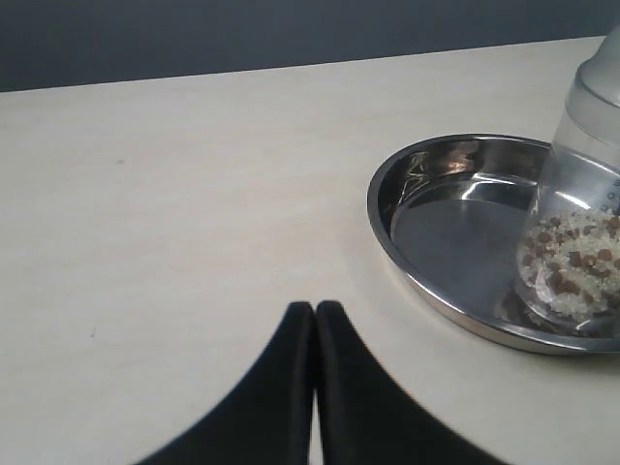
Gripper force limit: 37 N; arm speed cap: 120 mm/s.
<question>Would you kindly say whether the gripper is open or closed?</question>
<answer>The gripper appears to be closed.</answer>
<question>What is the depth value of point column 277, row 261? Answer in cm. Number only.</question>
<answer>37.0</answer>
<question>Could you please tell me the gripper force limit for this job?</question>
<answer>37 N</answer>
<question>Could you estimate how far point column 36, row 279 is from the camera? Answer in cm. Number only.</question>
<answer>35.0</answer>
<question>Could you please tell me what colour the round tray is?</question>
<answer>The round tray is silver.</answer>
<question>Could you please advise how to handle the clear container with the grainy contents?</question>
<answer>Grip gently and keep it upright.</answer>
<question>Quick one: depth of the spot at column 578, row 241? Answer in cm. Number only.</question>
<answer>28.9</answer>
